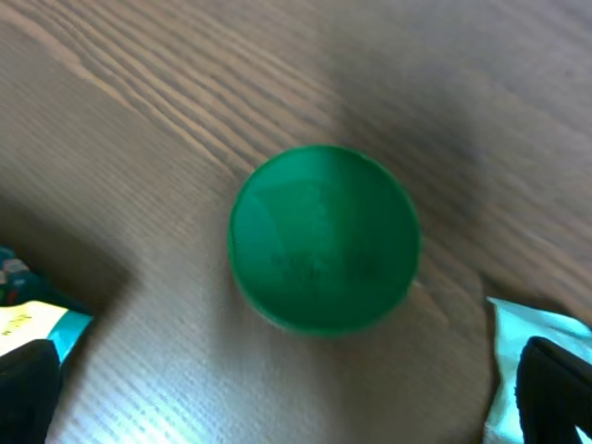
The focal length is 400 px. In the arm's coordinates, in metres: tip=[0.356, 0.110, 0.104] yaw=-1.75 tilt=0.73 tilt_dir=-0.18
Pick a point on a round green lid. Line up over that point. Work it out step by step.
Round green lid: at (324, 226)
Going straight down, the gripper lands at: (249, 348)
Error right in the image: about 0.025 m
Error up in the image: about 0.043 m
Image right, in the arm's axes = (cos(yaw), sin(yaw)) = (cos(-1.75), sin(-1.75)) = (-0.178, -0.984)
Image up, in the arm's axes = (-sin(yaw), cos(yaw)) = (0.984, -0.178)
Move = error right * image right + error up * image up = 0.025 * (-0.178, -0.984) + 0.043 * (0.984, -0.178) = (0.038, -0.032) m
Goal = tip + move = (0.356, 0.110) + (0.038, -0.032) = (0.394, 0.078) m
Length of the move = sqrt(0.038^2 + (-0.032)^2) = 0.050 m
Already lined up (within 0.02 m)? 0.050 >= 0.02, so no
